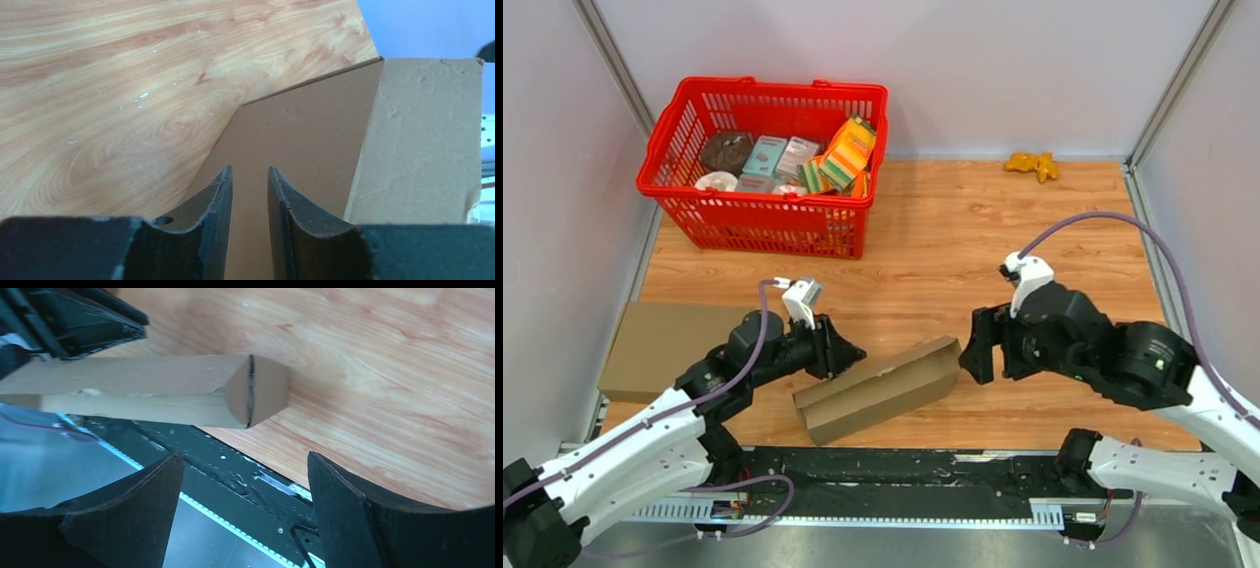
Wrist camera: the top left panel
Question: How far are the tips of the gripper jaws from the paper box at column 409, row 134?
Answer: 10.0 centimetres

